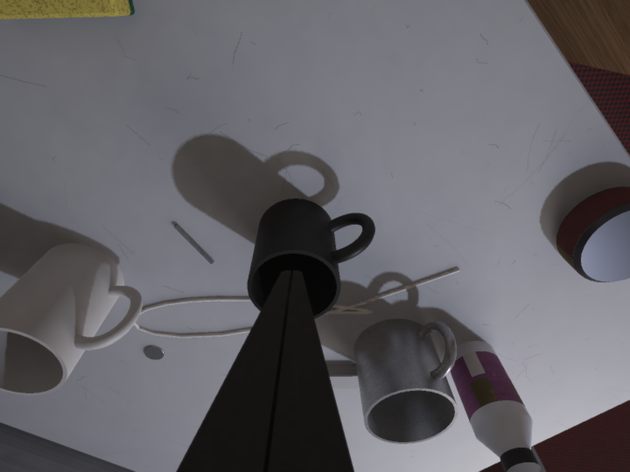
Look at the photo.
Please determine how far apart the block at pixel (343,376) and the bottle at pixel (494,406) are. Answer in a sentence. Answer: As the crow flies, the block at pixel (343,376) to the bottle at pixel (494,406) is 0.158 m.
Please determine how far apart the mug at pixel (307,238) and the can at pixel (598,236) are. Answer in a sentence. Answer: As the crow flies, the mug at pixel (307,238) to the can at pixel (598,236) is 0.248 m.
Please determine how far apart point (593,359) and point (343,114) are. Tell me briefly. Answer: As the crow flies, point (593,359) to point (343,114) is 0.429 m.
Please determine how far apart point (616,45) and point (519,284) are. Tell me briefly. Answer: As the crow flies, point (616,45) to point (519,284) is 0.741 m.
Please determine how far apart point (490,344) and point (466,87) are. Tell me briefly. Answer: As the crow flies, point (490,344) to point (466,87) is 0.296 m.
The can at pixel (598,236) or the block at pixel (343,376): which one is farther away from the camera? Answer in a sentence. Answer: Comparing the can at pixel (598,236) with the block at pixel (343,376), the object at greater depth is the block.
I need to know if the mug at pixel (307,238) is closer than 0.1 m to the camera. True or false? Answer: False.
